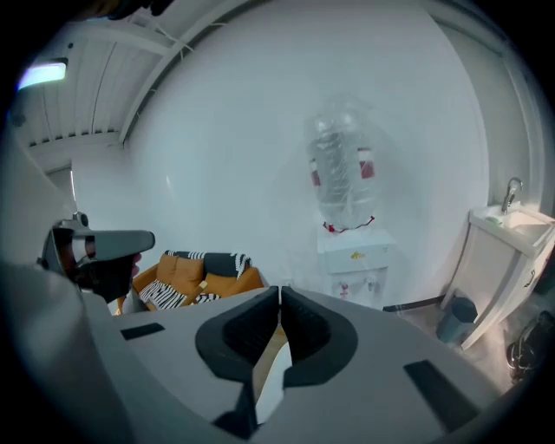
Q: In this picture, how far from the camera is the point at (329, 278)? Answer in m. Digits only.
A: 0.498
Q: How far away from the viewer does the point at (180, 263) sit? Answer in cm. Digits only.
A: 123.9
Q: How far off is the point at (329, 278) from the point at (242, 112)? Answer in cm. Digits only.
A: 102.7
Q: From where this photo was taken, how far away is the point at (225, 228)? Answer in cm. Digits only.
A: 100.9
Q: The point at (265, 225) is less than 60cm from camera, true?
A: Nope.
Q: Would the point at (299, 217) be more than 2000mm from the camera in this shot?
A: Nope.
